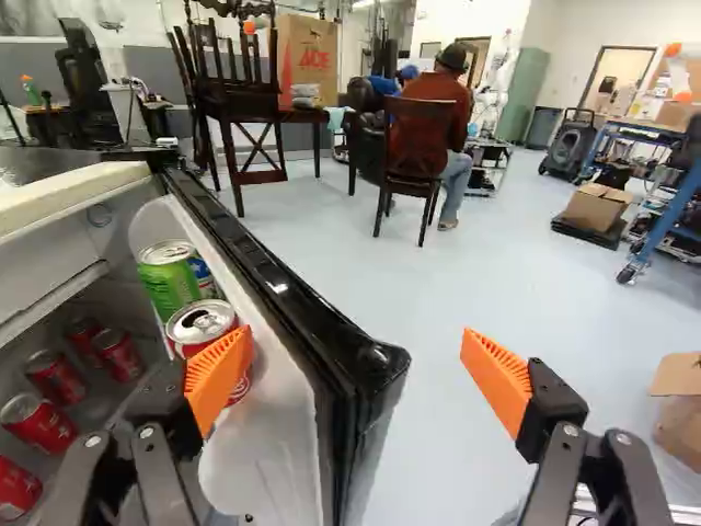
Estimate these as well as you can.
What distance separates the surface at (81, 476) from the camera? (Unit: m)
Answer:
about 0.08 meters
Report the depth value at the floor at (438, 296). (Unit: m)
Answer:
about 1.46 meters
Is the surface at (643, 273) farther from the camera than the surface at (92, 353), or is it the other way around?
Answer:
the surface at (643, 273)
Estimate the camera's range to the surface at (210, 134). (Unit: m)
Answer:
about 2.27 meters
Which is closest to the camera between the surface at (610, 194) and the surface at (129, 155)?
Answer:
the surface at (129, 155)
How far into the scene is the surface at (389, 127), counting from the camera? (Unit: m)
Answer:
about 1.64 meters
